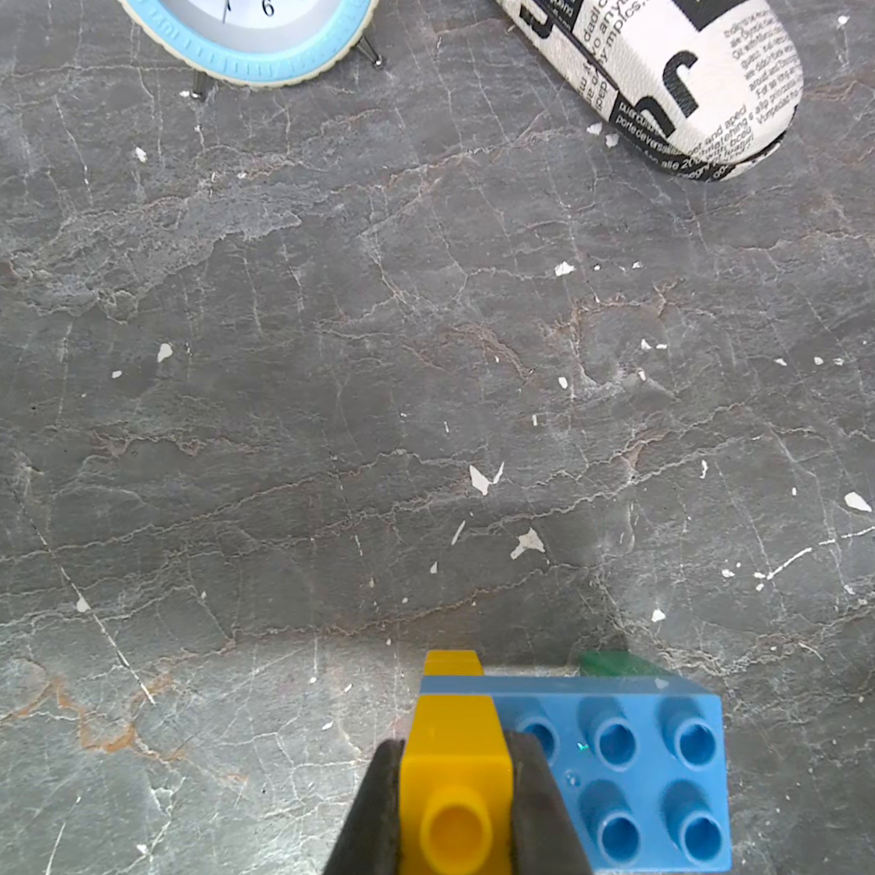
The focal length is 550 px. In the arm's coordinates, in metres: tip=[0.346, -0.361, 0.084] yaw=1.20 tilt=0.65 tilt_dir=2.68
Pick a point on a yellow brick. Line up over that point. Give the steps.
Yellow brick: pixel (455, 813)
Where the gripper would land: (457, 777)
Gap right in the image ≈ -0.003 m
Gap up in the image ≈ 0.004 m
Image right, in the arm's axes = (cos(yaw), sin(yaw)) = (cos(1.20), sin(1.20)) = (0.362, 0.932)
Image up, in the arm's axes = (-sin(yaw), cos(yaw)) = (-0.932, 0.362)
Move = gap right × image right + gap up × image up = -0.003 × (0.362, 0.932) + 0.004 × (-0.932, 0.362) = (-0.005, -0.001) m
Goal = tip + move = (0.346, -0.361) + (-0.005, -0.001) = (0.341, -0.362) m
Length of the move = √((-0.005)² + (-0.001)²) = 0.005 m
Lined up before the move (within 0.02 m)? 0.005 < 0.02, so yes
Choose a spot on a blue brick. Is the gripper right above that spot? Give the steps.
Blue brick: pixel (615, 779)
Where the gripper would land: (457, 777)
Gap right in the image ≈ 0.033 m
Gap up in the image ≈ -0.007 m
Image right, in the arm's axes = (cos(yaw), sin(yaw)) = (cos(1.20), sin(1.20)) = (0.362, 0.932)
Image up, in the arm's axes = (-sin(yaw), cos(yaw)) = (-0.932, 0.362)
Move = gap right × image right + gap up × image up = 0.033 × (0.362, 0.932) + (-0.007) × (-0.932, 0.362) = (0.018, 0.028) m
Goal = tip + move = (0.346, -0.361) + (0.018, 0.028) = (0.364, -0.333) m
Length of the move = √(0.018² + 0.028²) = 0.033 m
Lined up (within 0.02 m)? 0.033 ≥ 0.02, so no
